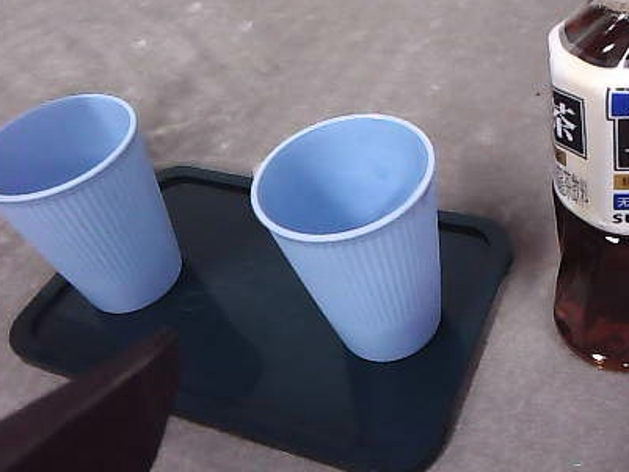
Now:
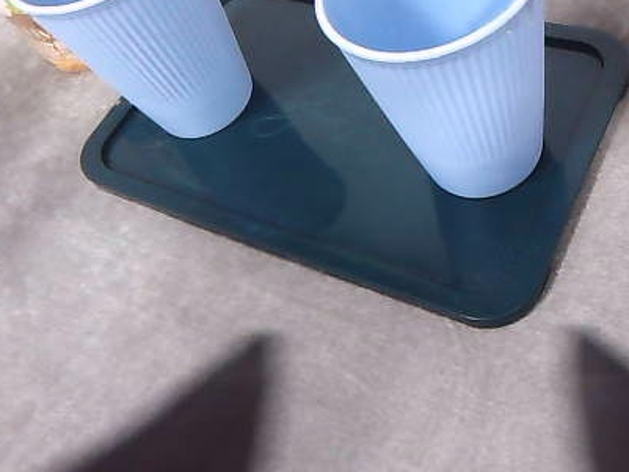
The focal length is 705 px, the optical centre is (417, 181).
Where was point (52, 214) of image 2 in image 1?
out of view
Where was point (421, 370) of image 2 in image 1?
out of view
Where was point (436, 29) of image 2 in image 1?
[350, 216]
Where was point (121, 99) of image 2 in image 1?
[56, 277]
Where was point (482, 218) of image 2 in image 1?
[388, 380]
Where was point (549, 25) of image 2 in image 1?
[444, 213]
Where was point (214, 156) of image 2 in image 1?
[139, 330]
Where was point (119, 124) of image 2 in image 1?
[51, 301]
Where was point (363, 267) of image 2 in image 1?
[280, 429]
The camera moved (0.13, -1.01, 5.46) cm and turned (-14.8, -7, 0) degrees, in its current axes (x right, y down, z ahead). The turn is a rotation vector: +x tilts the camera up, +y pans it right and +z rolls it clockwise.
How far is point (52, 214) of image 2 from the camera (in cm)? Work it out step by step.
Same point in image 1: out of view, so can't triangulate
Depth ≈ 38.2 cm
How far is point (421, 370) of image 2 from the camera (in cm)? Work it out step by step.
Same point in image 1: out of view, so can't triangulate
Depth ≈ 28.7 cm
